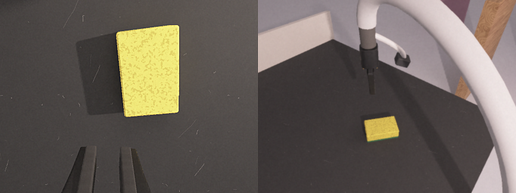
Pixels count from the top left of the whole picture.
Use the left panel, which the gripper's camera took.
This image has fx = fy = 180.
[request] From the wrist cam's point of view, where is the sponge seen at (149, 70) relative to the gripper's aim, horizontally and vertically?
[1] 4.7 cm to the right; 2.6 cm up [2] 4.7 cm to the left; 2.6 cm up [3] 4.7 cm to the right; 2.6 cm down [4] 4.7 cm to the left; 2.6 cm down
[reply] 1
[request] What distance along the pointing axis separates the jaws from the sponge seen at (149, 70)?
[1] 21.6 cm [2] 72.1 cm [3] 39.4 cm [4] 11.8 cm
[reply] 4
